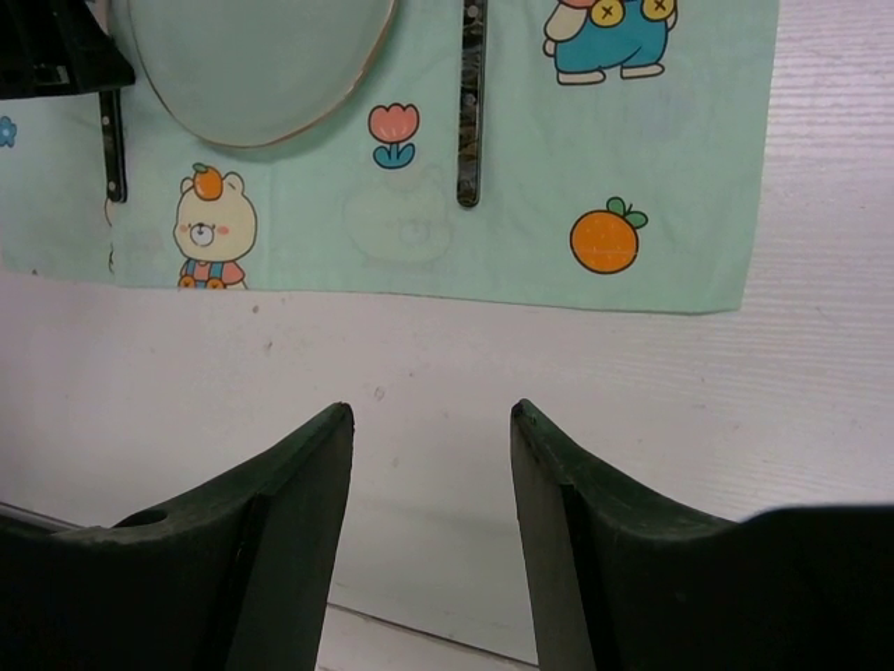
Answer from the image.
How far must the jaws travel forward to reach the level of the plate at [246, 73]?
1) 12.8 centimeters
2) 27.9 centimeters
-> 2) 27.9 centimeters
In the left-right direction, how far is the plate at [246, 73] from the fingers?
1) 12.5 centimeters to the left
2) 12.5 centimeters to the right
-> 1) 12.5 centimeters to the left
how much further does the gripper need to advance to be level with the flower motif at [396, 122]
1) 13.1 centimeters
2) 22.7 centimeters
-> 2) 22.7 centimeters
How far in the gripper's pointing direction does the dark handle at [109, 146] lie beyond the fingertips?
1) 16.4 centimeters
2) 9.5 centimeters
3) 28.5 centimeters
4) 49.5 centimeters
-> 3) 28.5 centimeters
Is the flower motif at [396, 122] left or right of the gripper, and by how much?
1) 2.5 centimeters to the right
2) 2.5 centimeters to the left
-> 2) 2.5 centimeters to the left
